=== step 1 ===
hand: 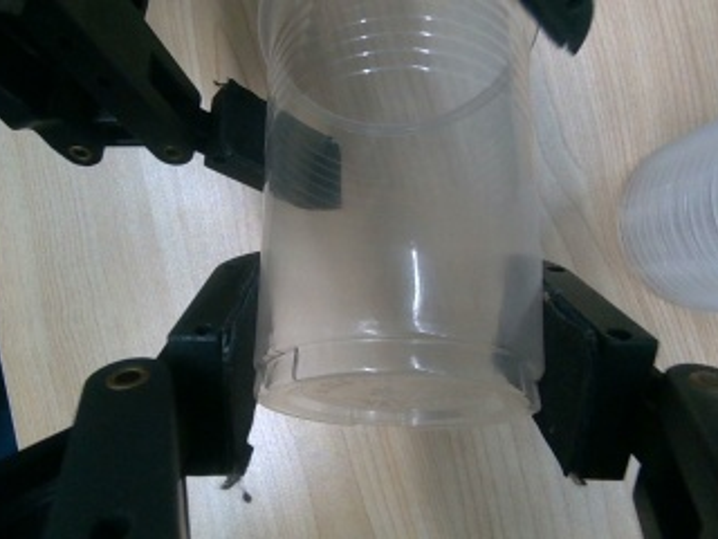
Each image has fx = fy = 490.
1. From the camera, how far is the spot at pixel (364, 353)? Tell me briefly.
It's 7.1 cm away.
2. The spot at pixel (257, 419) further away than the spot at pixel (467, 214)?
Yes.
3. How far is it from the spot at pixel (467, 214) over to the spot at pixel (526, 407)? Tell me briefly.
About 3.4 cm apart.
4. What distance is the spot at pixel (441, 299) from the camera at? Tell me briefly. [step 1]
It's roughly 7.4 cm from the lens.
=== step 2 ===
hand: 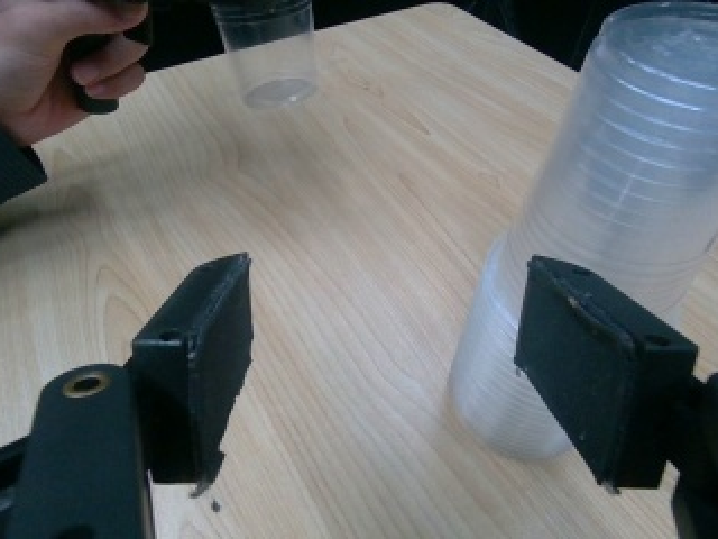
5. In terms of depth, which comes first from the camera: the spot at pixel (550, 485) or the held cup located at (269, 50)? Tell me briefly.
the spot at pixel (550, 485)
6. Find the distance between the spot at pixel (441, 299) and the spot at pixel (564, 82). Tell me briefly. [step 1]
17.0 cm or so.
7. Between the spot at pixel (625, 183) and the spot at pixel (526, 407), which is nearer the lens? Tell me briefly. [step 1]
The spot at pixel (526, 407).
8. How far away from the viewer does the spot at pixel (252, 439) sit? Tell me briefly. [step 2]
The spot at pixel (252, 439) sits about 24.0 cm away.
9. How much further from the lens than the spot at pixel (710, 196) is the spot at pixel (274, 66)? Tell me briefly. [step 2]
Estimated 15.2 cm.
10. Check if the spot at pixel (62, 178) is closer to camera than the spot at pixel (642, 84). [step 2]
No.
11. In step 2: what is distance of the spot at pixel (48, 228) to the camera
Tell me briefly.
It's roughly 33.5 cm from the lens.
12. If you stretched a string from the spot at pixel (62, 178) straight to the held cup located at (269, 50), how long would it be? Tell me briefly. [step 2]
About 21.7 cm apart.
